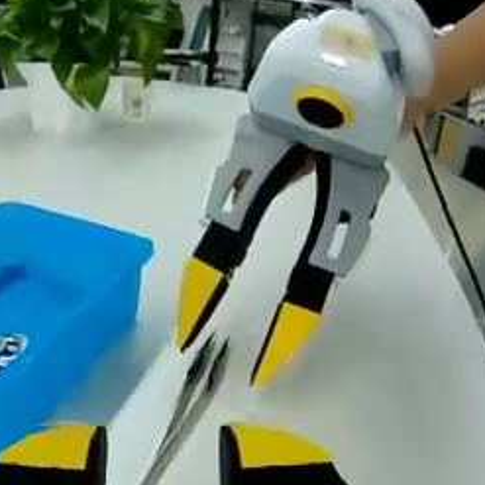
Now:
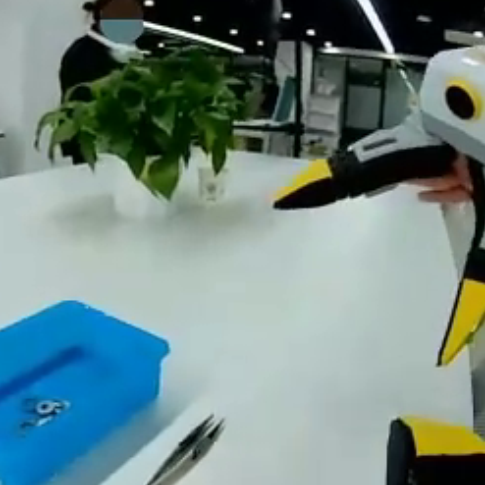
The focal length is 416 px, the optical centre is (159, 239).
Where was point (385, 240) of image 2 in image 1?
hidden
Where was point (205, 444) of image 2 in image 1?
[217, 372]
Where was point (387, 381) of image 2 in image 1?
[383, 286]
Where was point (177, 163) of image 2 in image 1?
[107, 69]
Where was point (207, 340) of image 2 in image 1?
[173, 248]
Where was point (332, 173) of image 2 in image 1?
moved
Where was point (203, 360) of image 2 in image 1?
[176, 270]
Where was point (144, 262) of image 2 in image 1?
[76, 173]
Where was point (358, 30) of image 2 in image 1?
out of view
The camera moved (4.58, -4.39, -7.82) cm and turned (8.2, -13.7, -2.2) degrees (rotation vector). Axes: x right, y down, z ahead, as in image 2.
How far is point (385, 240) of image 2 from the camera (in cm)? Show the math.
Same point in image 1: hidden, so can't triangulate
Estimated depth ≈ 74.0 cm
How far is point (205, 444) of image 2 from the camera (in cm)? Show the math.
Same point in image 1: (217, 372)
Lens distortion: too large to triangulate
Estimated depth ≈ 27.9 cm
